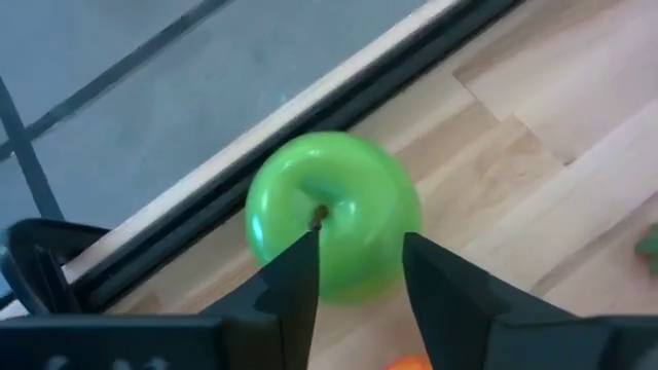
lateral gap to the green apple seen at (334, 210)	left 0.009m
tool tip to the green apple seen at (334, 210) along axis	0.029m
